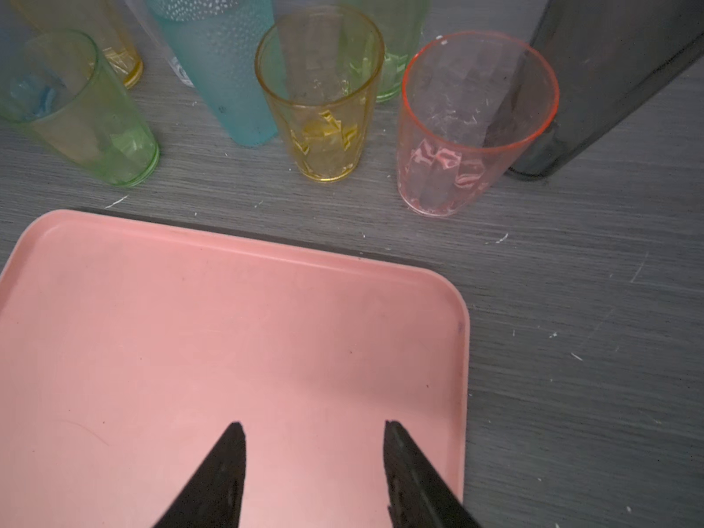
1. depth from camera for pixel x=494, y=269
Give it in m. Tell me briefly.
0.237 m.
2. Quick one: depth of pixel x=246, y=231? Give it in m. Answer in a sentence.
It's roughly 0.248 m from the lens.
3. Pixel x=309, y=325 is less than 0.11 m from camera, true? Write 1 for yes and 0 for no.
0
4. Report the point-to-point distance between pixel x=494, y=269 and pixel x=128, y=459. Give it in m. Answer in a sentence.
That's roughly 0.294 m.
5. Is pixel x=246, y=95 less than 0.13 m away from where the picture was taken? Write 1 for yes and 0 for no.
0
